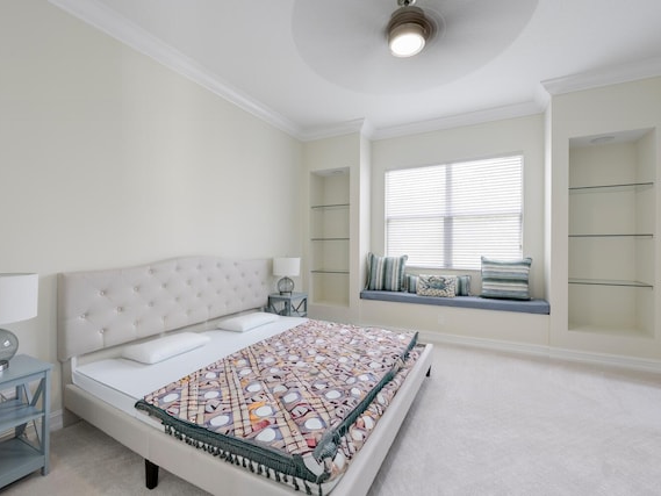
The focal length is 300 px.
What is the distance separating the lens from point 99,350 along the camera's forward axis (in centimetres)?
226

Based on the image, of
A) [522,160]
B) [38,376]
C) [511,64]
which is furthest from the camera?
[522,160]

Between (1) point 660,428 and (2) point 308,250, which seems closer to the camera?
(1) point 660,428

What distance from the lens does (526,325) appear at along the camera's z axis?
3250 mm

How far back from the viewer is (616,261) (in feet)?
10.3

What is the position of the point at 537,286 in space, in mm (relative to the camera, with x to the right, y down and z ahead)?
(2531, 467, 3536)

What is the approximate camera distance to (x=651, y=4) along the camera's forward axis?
197 cm

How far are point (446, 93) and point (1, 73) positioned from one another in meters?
3.57

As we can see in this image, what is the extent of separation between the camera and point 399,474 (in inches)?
61.8

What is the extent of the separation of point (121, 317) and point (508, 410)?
2925 millimetres

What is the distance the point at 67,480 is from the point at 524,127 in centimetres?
497

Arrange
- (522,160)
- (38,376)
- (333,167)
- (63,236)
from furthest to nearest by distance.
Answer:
(333,167) → (522,160) → (63,236) → (38,376)

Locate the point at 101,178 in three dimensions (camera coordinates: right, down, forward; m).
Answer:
(-1.67, -0.51, 2.30)

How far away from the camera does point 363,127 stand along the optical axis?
4.13 meters

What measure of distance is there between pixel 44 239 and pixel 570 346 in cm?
461

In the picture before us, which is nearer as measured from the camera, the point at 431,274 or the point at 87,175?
the point at 87,175

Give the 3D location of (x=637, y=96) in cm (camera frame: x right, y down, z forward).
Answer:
(295, -145, 274)

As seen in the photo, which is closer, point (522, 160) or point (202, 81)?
point (202, 81)

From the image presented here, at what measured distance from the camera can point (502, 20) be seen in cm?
201

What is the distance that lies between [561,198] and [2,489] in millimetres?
4680

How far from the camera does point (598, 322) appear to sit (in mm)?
3227

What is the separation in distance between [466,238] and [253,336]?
9.72ft

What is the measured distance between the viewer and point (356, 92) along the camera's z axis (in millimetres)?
3278
